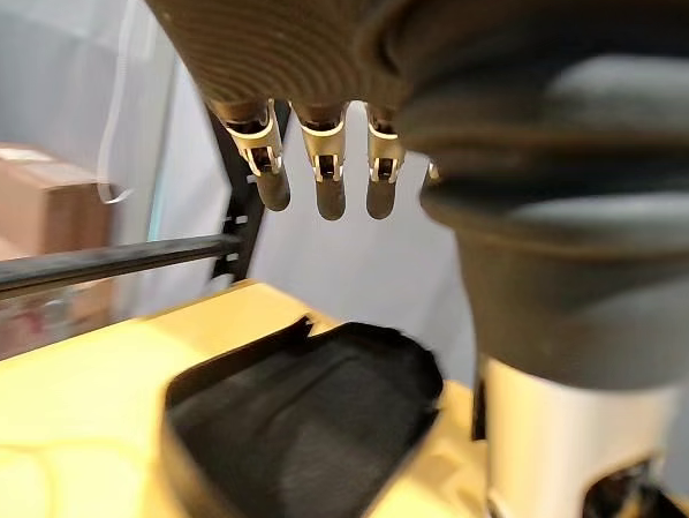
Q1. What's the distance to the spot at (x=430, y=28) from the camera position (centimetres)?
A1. It's 5.2 centimetres away.

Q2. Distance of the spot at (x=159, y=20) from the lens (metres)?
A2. Roughly 0.070 metres from the viewpoint.

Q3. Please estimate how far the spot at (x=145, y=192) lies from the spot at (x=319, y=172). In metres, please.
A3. About 0.909 metres, straight-line.

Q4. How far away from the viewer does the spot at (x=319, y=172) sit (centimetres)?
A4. Somewhere near 17.2 centimetres.

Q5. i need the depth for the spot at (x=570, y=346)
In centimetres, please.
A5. Close to 6.0 centimetres.

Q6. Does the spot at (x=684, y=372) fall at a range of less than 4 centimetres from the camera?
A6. no

